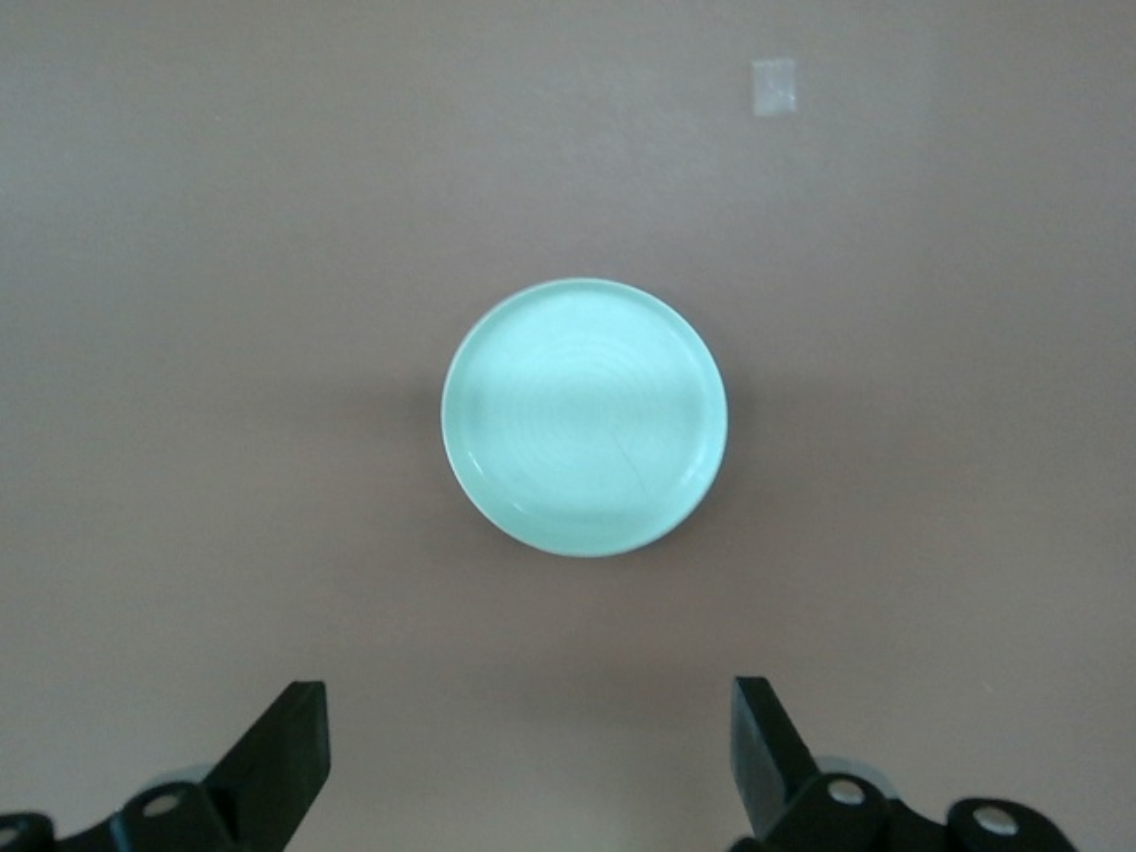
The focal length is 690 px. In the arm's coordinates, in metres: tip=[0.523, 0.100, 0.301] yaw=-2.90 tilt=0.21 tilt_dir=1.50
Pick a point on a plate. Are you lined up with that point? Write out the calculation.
Plate: at (586, 394)
Going straight down, the gripper lands at: (587, 396)
Gap right in the image: about -0.001 m
Gap up in the image: about 0.001 m
Image right, in the arm's axes = (cos(yaw), sin(yaw)) = (cos(-2.90), sin(-2.90)) = (-0.971, -0.239)
Image up, in the arm's axes = (-sin(yaw), cos(yaw)) = (0.239, -0.971)
Move = gap right * image right + gap up * image up = -0.001 * (-0.971, -0.239) + 0.001 * (0.239, -0.971) = (0.001, -0.001) m
New position = tip + move = (0.523, 0.100) + (0.001, -0.001) = (0.524, 0.099) m
Distance to move = sqrt(0.001^2 + (-0.001)^2) = 0.001 m
Lined up (within 0.02 m)? 0.001 < 0.02, so yes
